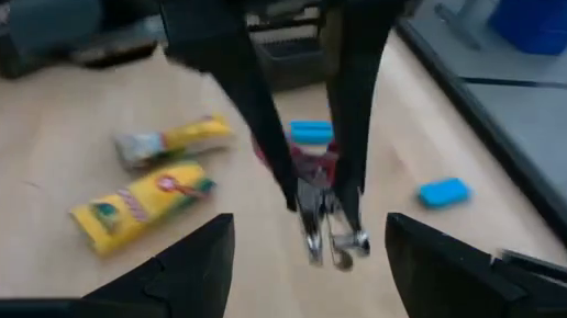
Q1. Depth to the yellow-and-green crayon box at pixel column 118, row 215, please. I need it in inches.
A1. 9.3 inches

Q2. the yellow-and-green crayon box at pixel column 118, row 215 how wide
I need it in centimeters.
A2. 3.2 centimeters

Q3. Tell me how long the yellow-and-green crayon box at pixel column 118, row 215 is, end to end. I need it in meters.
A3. 0.091 meters

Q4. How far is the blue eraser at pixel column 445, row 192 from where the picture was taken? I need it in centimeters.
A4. 32.2 centimeters

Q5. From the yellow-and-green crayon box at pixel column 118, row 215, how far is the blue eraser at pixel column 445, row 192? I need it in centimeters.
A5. 27.2 centimeters

